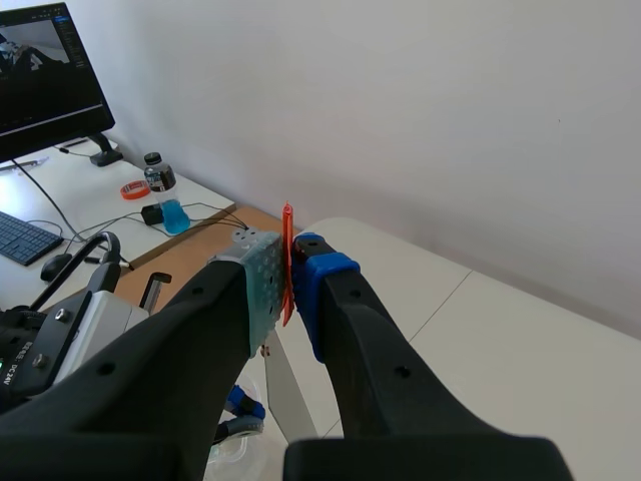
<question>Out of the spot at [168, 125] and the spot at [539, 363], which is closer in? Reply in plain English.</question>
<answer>Between the spot at [539, 363] and the spot at [168, 125], the nearer to the camera turns out to be the spot at [539, 363].</answer>
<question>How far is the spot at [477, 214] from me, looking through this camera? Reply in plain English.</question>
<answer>The camera is separated from the spot at [477, 214] by 677 mm.</answer>
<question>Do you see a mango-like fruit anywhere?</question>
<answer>no</answer>
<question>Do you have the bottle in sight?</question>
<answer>yes</answer>
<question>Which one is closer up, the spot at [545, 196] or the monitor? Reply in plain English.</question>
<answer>Looking at the spot at [545, 196] and the monitor, the camera sits closer to the spot at [545, 196].</answer>
